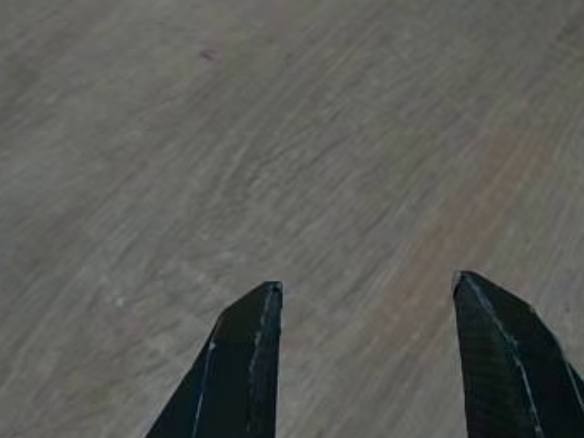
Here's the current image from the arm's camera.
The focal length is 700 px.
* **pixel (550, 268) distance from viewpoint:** 241 mm
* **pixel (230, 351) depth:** 85 mm
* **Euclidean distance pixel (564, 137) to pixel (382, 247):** 100 mm
